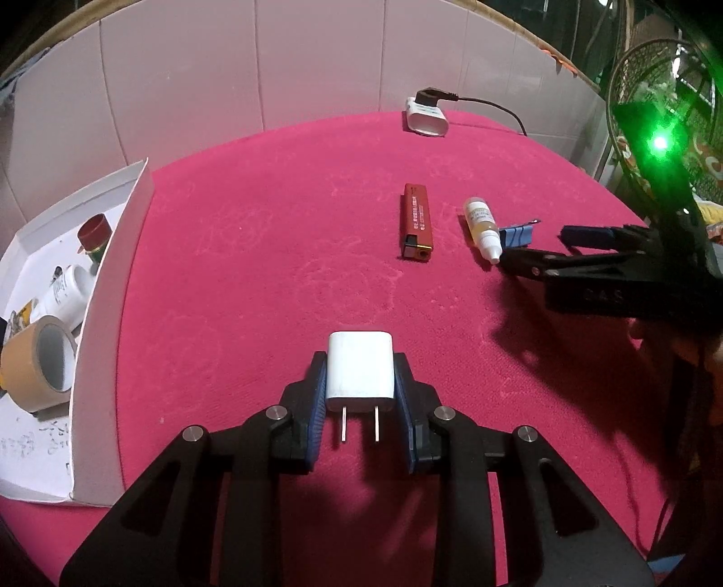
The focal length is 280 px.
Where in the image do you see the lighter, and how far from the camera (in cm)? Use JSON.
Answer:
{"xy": [415, 222], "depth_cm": 17.5}

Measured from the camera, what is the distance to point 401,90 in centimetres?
37.0

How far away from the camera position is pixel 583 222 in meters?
0.22

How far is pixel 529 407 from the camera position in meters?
0.11

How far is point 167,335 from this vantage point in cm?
12.9

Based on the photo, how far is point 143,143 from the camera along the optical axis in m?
0.23

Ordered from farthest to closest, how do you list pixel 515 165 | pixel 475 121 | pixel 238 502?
pixel 475 121 > pixel 515 165 > pixel 238 502

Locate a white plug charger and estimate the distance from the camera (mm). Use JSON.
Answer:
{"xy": [359, 370], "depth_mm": 99}

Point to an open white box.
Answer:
[112, 289]

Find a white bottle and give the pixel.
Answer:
(68,291)

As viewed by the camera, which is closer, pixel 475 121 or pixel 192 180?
pixel 192 180

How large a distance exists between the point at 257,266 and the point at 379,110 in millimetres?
374

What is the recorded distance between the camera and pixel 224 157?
26.7 centimetres

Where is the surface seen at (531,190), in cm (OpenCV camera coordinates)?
(19.4, -11.7, 25.0)

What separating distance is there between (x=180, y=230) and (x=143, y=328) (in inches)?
3.57

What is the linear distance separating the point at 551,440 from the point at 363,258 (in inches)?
5.92

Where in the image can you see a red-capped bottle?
[96,235]

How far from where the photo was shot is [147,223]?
0.19 m

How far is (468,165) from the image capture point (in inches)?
10.62

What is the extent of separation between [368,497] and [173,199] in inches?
11.01

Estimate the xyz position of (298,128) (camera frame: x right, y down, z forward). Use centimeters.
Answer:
(-8.1, -22.8, 32.5)

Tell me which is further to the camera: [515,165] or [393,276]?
[515,165]

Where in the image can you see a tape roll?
(38,363)
